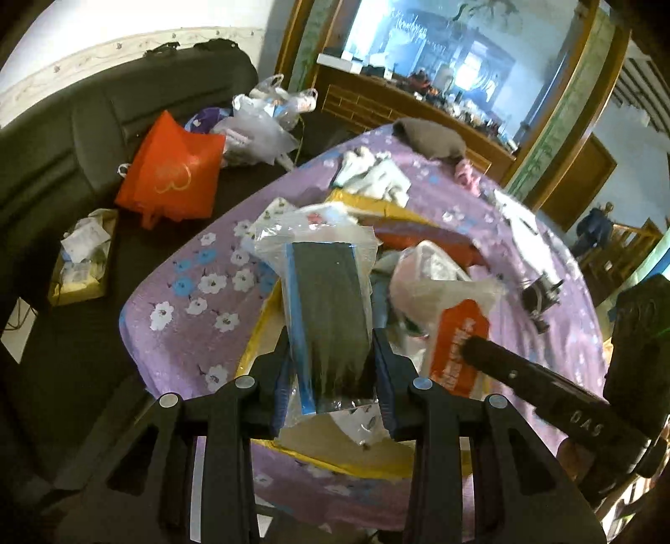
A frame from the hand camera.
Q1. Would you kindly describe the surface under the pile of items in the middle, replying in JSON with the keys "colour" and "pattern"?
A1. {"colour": "purple", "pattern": "floral"}

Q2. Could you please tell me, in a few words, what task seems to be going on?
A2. Picking up a packaged item

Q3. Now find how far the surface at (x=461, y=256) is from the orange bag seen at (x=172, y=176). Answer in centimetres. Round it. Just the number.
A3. 69

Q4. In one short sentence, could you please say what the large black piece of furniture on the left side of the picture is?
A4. It is a black sofa with a leather-like finish.

